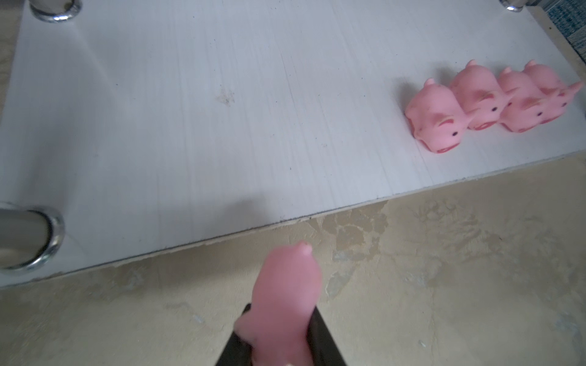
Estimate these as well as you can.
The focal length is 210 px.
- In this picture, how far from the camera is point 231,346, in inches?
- 2.6 in
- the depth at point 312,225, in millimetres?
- 194 mm
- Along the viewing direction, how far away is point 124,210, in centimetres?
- 11.5 cm
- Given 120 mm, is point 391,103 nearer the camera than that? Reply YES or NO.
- NO
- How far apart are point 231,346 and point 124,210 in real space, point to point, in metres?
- 0.093 m
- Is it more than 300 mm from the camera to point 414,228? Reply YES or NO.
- NO
